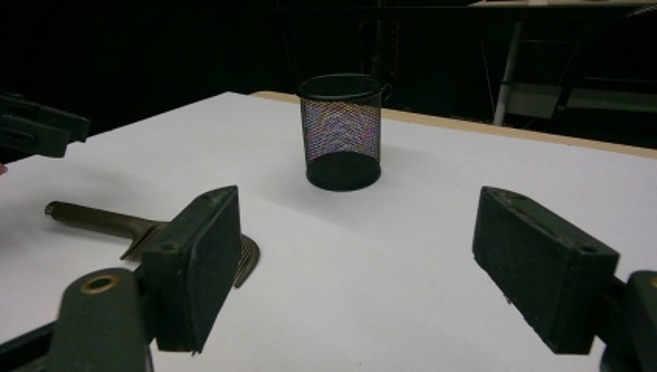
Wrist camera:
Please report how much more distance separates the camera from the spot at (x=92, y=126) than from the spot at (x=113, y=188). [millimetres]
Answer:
The spot at (x=92, y=126) is 768 millimeters farther back.
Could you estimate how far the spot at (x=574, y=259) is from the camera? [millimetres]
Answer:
64 millimeters or so.
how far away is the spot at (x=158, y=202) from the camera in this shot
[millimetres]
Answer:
Around 347 millimeters.
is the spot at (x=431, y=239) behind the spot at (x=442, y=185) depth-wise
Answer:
no
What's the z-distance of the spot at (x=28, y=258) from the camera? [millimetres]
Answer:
Approximately 283 millimeters.
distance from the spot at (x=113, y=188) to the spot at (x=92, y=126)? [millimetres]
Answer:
~976 millimeters
